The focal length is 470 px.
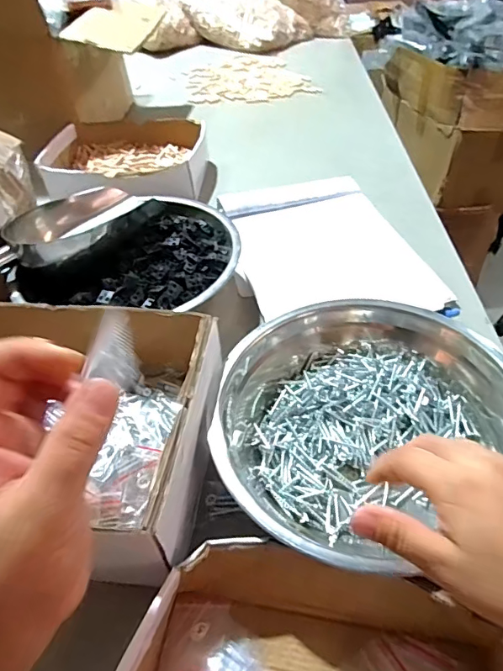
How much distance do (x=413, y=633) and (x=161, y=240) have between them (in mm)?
434

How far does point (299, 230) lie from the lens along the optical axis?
669mm

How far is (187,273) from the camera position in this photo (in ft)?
1.635

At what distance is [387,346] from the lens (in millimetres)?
479

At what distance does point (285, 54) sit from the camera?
1.245 metres

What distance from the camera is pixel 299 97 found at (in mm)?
1024

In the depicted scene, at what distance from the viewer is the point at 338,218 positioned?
67.4cm

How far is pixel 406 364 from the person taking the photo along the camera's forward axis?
43.7 cm

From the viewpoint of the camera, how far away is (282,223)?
67.8 centimetres

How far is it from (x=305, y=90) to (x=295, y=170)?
0.346m

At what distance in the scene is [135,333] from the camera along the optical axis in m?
0.446

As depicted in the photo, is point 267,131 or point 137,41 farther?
point 267,131

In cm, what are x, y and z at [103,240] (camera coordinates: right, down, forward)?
(-15.8, -10.2, 51.8)

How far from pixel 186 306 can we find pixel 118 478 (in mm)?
178

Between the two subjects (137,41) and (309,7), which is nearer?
(137,41)

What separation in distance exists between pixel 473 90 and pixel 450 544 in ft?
4.327

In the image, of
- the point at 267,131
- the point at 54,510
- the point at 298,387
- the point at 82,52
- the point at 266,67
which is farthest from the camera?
the point at 266,67

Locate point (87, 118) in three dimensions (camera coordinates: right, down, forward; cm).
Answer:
(-28.1, -37.0, 83.6)

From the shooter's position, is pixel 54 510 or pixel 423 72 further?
pixel 423 72

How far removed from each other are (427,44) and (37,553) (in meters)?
1.509

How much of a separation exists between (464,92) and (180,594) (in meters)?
1.352

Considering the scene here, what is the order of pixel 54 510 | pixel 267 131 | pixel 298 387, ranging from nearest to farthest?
pixel 54 510 → pixel 298 387 → pixel 267 131

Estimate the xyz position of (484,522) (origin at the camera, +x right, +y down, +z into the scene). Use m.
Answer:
(0.118, 0.095, 0.231)
